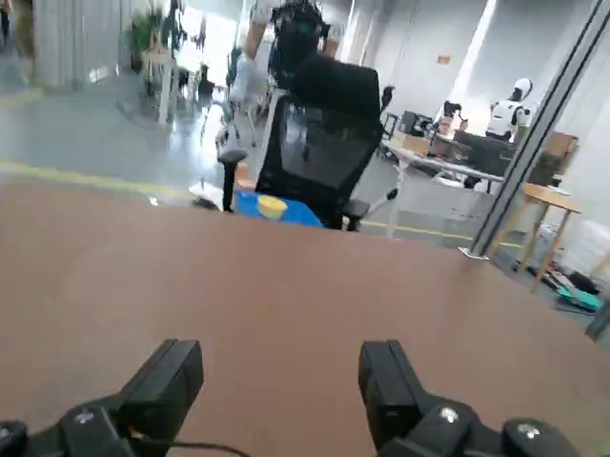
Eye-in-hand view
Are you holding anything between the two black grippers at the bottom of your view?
No, there is nothing held between them.
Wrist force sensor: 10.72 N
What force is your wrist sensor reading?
10.72 N
the depth at point (333, 136), in centimeters?
Maybe 157 cm.
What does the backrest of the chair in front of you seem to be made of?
Mesh fabric
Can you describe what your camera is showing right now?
Two black grippers reach over an empty brown tabletop, with a black mesh chair behind it and a bright workspace with desks and a white humanoid robot in the background.
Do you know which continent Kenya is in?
Kenya is in Africa.
